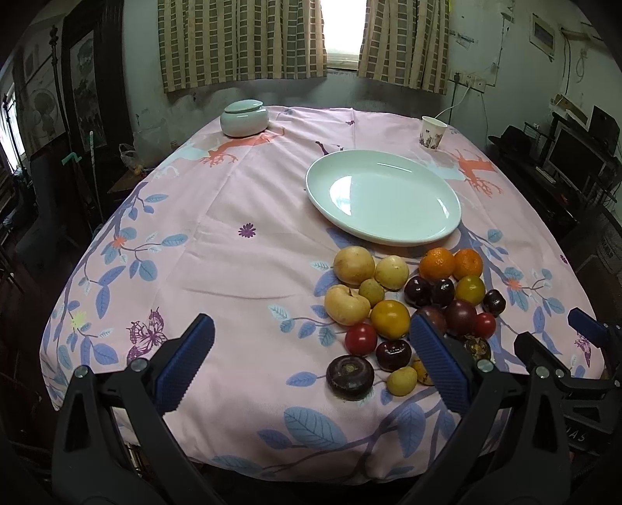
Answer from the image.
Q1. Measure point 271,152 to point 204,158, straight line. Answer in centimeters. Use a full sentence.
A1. The vector from point 271,152 to point 204,158 has a length of 16.0 cm.

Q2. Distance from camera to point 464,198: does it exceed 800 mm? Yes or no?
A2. no

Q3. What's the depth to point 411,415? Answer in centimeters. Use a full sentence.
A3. Point 411,415 sits 14.6 cm from the camera.

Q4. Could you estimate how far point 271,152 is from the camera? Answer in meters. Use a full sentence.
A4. Point 271,152 has a depth from the camera of 0.492 m.

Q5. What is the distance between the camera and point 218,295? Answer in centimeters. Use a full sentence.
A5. Point 218,295 appears at a camera distance of 24.9 cm.

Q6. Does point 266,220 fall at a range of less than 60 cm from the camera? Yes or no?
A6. yes

